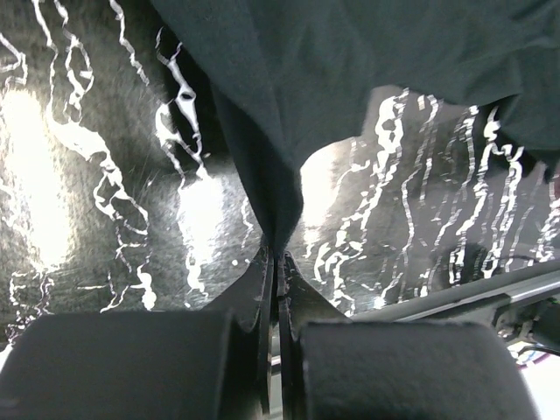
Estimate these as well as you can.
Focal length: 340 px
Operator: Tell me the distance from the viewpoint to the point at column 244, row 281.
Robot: 4.1 inches
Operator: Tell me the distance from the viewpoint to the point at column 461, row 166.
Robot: 12.8 inches
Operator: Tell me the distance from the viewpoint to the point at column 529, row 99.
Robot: 11.6 inches
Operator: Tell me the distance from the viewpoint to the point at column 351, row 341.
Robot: 1.3 inches
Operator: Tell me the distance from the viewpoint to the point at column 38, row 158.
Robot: 7.2 inches
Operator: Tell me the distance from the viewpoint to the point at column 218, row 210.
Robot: 9.3 inches
